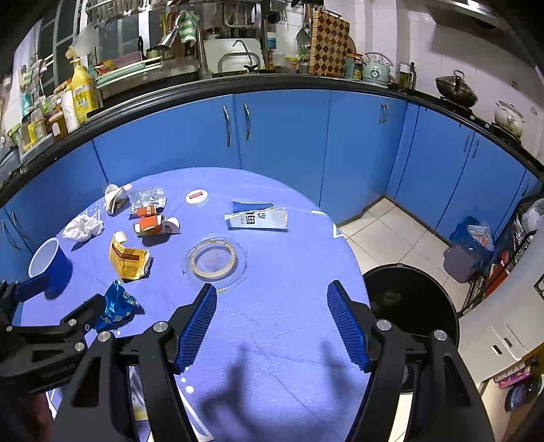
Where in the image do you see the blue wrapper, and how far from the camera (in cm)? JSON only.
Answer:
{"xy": [116, 306], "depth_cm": 16.6}

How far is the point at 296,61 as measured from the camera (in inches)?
34.38

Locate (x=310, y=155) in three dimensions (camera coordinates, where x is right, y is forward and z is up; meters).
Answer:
(0.143, 0.732, 0.280)

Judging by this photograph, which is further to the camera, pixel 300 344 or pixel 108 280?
pixel 108 280

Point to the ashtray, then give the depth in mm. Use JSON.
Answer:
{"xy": [214, 260], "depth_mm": 246}

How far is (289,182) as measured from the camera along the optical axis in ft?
2.487

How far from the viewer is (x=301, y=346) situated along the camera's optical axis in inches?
6.73

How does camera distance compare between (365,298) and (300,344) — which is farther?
(365,298)

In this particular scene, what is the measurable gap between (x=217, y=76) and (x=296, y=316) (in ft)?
3.258

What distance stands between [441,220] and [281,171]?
1.092 m

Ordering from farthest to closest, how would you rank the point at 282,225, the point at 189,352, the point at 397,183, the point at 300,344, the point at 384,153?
1. the point at 397,183
2. the point at 384,153
3. the point at 282,225
4. the point at 300,344
5. the point at 189,352

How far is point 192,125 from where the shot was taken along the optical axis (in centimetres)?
44.2

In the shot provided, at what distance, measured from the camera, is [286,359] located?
16.2 centimetres

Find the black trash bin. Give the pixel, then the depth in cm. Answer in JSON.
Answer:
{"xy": [413, 306], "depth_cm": 32.6}

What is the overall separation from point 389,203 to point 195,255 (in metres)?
1.459

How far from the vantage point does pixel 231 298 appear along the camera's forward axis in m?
0.209

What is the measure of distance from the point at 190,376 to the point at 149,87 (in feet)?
3.422

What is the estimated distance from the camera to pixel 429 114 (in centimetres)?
79.5

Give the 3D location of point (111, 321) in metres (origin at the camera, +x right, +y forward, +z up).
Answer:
(-0.176, 0.162, -0.098)

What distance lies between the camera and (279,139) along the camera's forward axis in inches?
24.40
